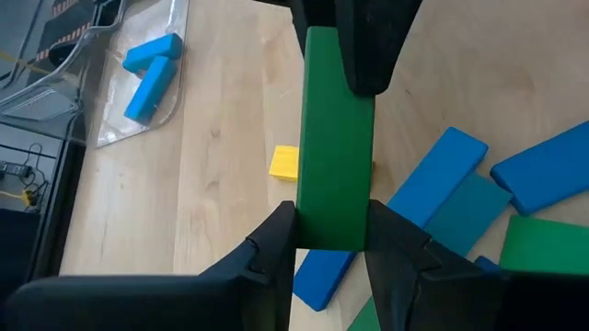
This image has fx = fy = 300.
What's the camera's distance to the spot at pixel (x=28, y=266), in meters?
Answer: 0.301 meters
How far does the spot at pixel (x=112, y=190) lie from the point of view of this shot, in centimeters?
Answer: 31.6 centimeters
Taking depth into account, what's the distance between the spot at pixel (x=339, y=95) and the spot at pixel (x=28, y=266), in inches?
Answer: 14.7 inches
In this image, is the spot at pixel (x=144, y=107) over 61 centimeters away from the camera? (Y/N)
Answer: N
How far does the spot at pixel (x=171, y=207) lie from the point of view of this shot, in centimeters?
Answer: 27.2 centimeters
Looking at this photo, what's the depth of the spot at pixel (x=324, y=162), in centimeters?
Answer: 9.8 centimeters
